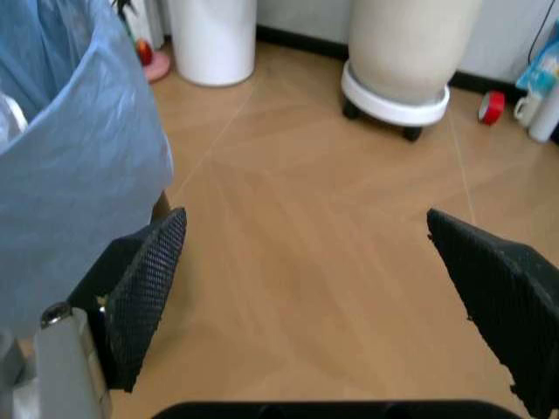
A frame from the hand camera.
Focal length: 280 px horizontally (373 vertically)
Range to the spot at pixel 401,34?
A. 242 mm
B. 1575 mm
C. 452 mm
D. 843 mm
D

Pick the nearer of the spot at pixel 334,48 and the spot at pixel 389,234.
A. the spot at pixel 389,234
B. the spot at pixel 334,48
A

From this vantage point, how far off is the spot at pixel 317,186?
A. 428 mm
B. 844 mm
B

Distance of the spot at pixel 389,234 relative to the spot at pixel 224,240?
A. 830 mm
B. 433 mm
B

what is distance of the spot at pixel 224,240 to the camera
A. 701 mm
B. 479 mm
A

